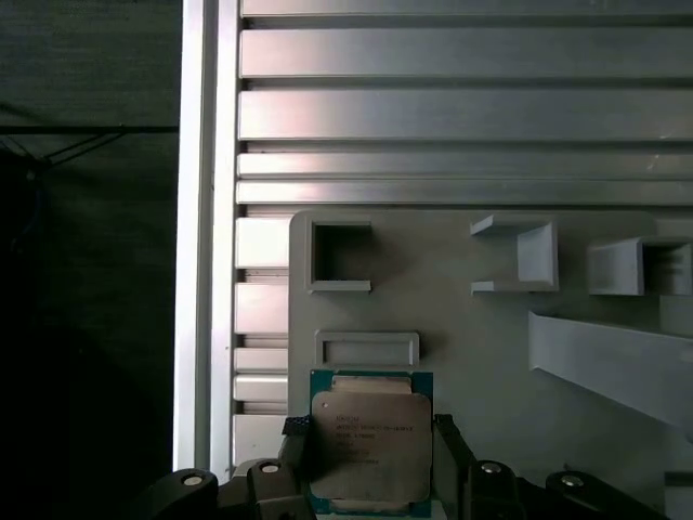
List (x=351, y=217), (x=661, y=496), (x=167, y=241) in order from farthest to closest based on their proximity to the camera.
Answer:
(x=167, y=241)
(x=661, y=496)
(x=351, y=217)

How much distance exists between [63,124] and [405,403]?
1341 millimetres

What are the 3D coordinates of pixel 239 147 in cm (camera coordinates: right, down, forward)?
(-6.5, -7.3, 26.9)

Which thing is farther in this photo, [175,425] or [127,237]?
[127,237]

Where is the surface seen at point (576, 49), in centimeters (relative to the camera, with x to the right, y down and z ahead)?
(14.4, -13.3, 26.3)

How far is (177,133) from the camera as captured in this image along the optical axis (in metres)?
1.138

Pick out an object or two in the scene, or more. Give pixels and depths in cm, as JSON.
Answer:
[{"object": "fixture plate", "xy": [455, 363], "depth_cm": 25.1}, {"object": "cpu", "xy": [370, 428], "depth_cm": 15.1}]

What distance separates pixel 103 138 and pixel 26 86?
0.349 metres

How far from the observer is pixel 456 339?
251 mm

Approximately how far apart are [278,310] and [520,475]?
6.74 inches

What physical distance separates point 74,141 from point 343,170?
107.3cm

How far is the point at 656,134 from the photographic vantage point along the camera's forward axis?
260mm

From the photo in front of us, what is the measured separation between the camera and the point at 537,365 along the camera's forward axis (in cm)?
24.6

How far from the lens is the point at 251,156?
0.874 ft

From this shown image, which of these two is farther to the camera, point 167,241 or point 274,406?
point 167,241

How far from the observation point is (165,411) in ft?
3.609

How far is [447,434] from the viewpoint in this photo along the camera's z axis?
14.0 centimetres

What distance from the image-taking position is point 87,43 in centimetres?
116.8
